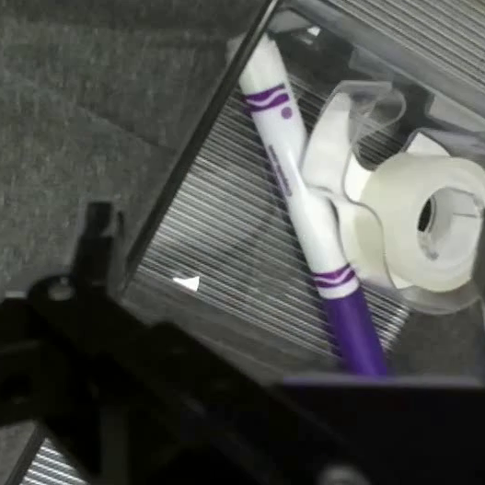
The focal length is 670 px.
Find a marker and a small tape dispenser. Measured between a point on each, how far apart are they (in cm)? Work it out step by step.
Marker: at (264, 81), depth ≈ 23.4 cm
Small tape dispenser: at (411, 202), depth ≈ 23.8 cm
Offset across the image ≈ 6.8 cm
Depth offset = 23.8 − 23.4 = 0.4 cm
Distance = √(offset across the image² + depth offset²) = √(6.8² + 0.4²) = 6.8 cm
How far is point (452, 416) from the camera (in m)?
0.090
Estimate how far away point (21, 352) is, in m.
0.111
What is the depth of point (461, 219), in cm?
24.3
